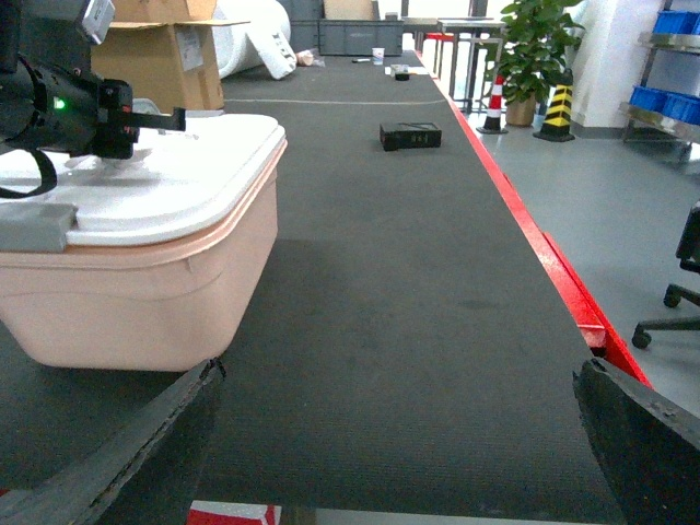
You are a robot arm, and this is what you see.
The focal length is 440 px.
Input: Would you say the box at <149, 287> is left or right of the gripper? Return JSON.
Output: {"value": "left"}
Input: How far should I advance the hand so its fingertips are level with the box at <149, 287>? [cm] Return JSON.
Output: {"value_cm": 19.1}
